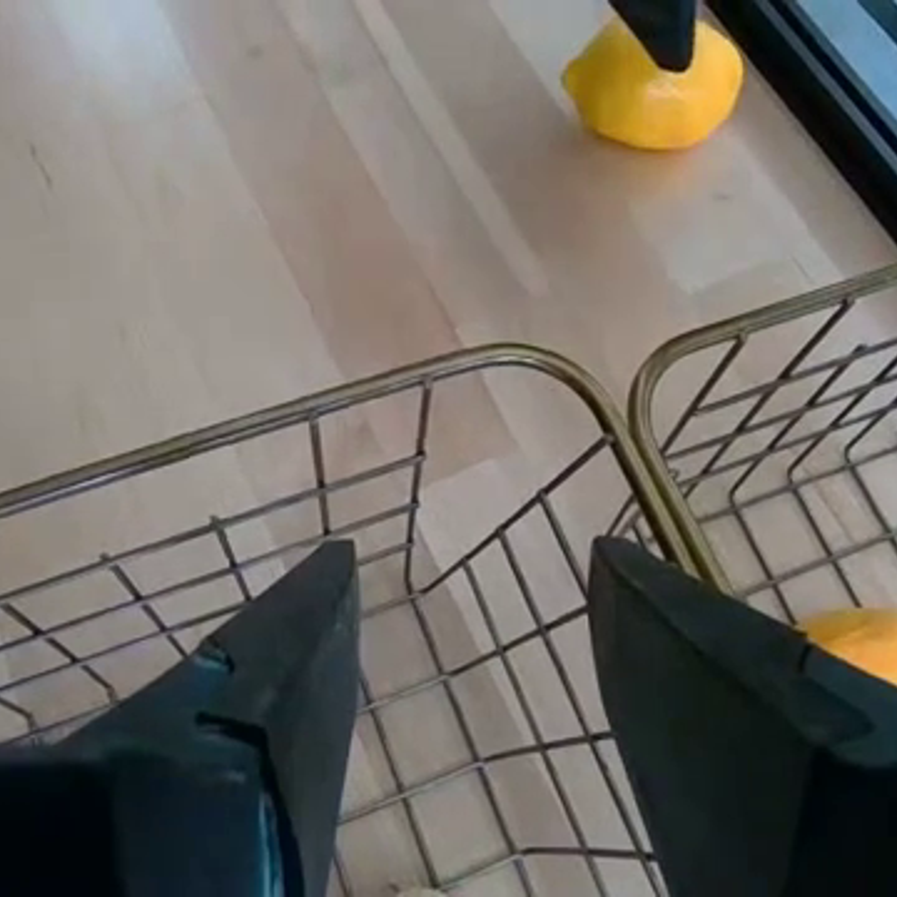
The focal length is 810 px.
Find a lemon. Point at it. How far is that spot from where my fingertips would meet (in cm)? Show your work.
Where the fingertips would meet: pixel (465, 583), depth ≈ 10.9 cm
Lemon: pixel (651, 108), depth ≈ 33.4 cm
Ahead = object depth - fingertip depth = 33.4 - 10.9 = 22.5 cm
Right of the fingertips ≈ 9.9 cm
Down from the fingertips ≈ -15.8 cm
Total distance = √(ahead² + right² + down²) = √(22.5² + 9.9² + (-15.8)²) = 29.2 cm
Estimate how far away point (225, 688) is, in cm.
6.7
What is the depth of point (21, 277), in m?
0.31
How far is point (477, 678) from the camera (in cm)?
27.3
